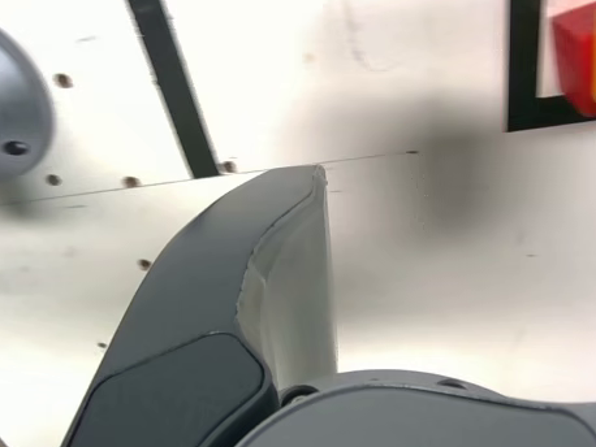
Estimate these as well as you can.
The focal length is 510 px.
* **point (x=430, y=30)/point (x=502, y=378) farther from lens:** point (x=502, y=378)
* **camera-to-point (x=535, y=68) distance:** 26.2 centimeters
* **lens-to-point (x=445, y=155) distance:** 29.5 centimeters
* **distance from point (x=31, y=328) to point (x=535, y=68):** 40.6 centimeters
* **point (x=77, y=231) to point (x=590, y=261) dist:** 34.6 centimeters
